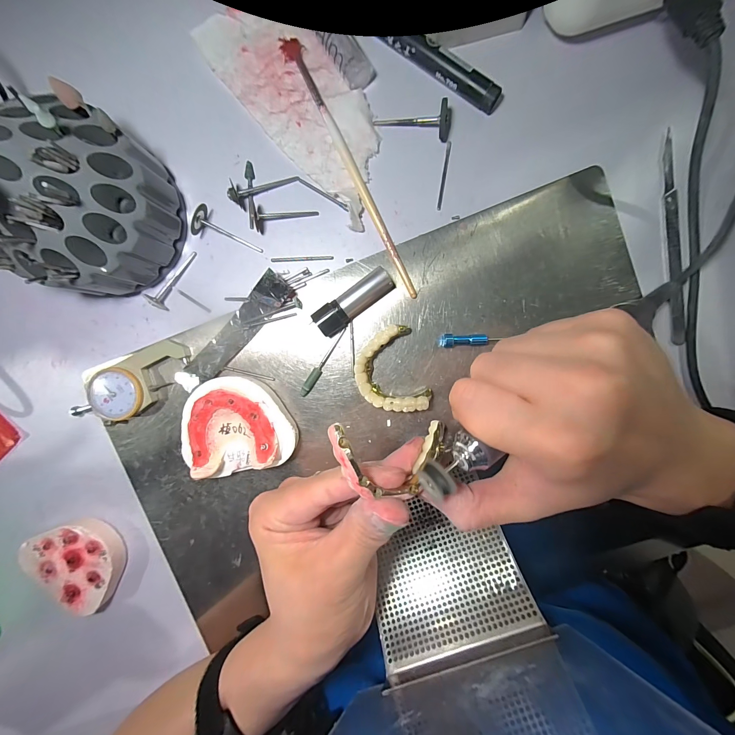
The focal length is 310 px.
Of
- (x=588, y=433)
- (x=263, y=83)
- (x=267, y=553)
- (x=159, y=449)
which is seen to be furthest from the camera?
(x=159, y=449)

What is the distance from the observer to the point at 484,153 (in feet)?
0.706

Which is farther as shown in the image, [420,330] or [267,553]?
[420,330]

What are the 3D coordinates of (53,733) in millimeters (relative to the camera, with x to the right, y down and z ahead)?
(-267, 310, 265)

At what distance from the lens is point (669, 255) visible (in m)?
0.216

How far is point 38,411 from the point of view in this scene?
9.41 inches

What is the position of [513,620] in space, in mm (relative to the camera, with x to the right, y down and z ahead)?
(86, 149, 185)

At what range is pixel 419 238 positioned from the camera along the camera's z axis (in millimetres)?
219

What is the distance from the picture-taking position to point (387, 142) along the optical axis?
21.5 cm

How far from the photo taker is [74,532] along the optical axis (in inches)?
9.08

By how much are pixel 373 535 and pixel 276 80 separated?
28.6cm

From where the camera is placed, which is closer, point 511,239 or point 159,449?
point 511,239

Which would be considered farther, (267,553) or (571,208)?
(571,208)

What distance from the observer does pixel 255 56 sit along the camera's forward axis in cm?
20.9

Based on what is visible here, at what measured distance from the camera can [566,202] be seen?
8.45 inches

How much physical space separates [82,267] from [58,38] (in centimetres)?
19.0

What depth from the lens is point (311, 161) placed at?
21.5 cm

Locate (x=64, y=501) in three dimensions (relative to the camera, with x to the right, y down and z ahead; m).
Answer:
(-0.240, 0.106, 0.248)

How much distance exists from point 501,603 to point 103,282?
0.314 m

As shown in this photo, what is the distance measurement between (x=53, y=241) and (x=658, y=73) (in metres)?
0.377

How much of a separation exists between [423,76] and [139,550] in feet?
1.326

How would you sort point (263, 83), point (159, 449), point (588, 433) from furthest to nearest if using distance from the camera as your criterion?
1. point (159, 449)
2. point (263, 83)
3. point (588, 433)
